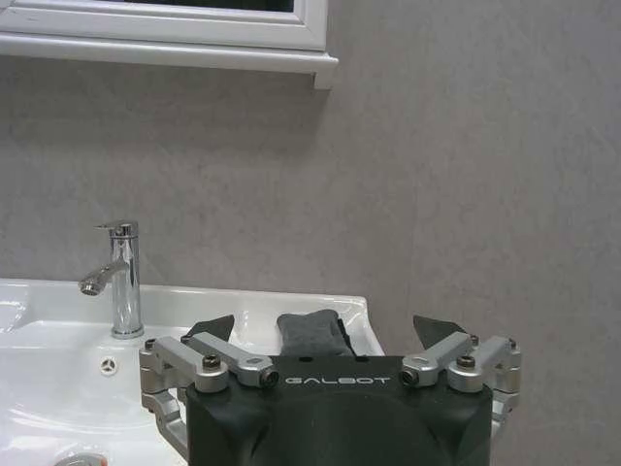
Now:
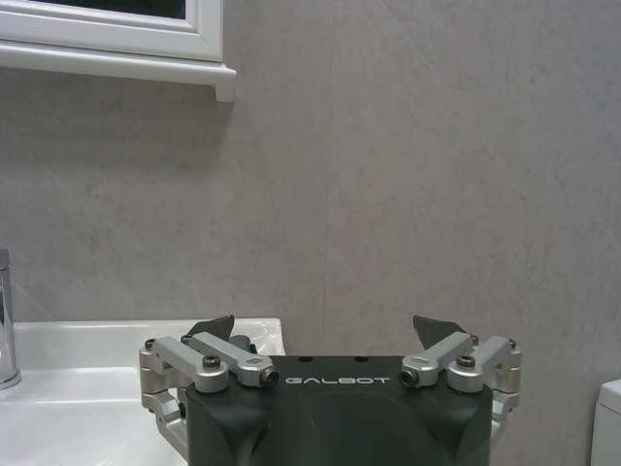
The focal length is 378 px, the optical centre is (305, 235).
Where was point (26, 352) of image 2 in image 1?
[147, 310]
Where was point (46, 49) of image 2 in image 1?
[175, 46]
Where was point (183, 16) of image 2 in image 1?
[291, 10]
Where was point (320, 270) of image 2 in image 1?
[406, 253]
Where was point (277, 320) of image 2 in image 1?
[363, 299]
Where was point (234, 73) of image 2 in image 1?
[335, 61]
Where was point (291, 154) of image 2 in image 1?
[383, 139]
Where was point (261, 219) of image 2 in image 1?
[351, 202]
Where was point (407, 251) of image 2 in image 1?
[496, 239]
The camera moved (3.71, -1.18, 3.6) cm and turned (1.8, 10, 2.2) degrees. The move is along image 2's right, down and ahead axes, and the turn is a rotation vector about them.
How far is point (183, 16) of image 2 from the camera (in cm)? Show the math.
Same point in image 1: (291, 10)
Lens distortion: small
With the camera's turn undone = (291, 10) rotated by (-1.8, -10, -2.2) degrees = (216, 23)
Disparity in x = 216 - 183 = 33 px
Pixels from centre = 216 - 305 = -89 px
Depth = (focal length * move right - pixels from centre * move ahead) / disparity = (378 * 3.71 - (-89) * 3.6) / 33 = (1402.38 - (-320.4)) / 33 = 1722.78 / 33 = 52.2 cm
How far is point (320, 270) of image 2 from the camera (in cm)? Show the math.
Same point in image 1: (406, 253)
Lens distortion: small
With the camera's turn undone = (406, 253) rotated by (-1.8, -10, -2.2) degrees = (339, 262)
Disparity in x = 339 - 320 = 19 px
Pixels from centre = 339 - 305 = 34 px
Depth = (focal length * move right - pixels from centre * move ahead) / disparity = (378 * 3.71 - 34 * 3.6) / 19 = (1402.38 - 122.4) / 19 = 1279.98 / 19 = 67.4 cm
